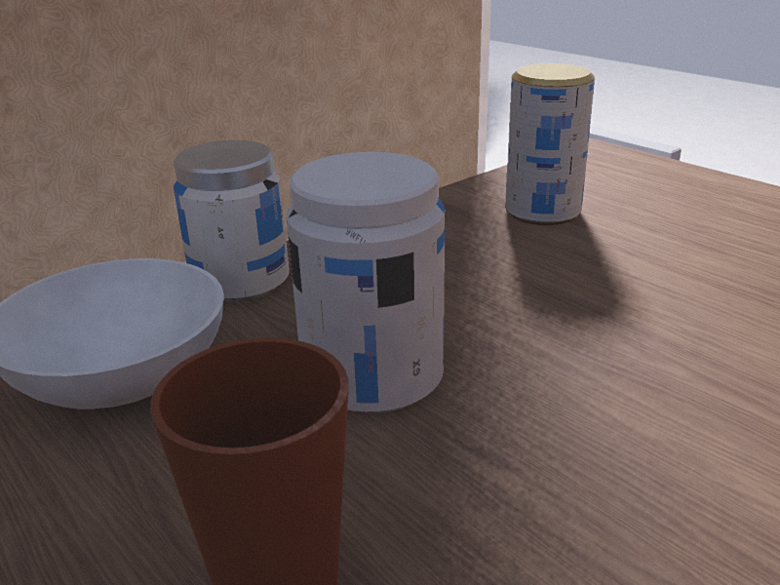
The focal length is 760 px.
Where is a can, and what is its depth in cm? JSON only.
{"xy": [548, 142], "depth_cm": 60.7}
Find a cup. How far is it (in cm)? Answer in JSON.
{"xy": [261, 487], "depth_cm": 25.0}
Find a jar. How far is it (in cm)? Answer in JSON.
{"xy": [232, 215], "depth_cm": 50.5}
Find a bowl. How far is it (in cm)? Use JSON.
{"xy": [106, 331], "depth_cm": 49.3}
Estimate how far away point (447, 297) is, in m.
0.538
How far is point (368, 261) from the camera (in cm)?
37.2
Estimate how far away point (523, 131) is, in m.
0.613
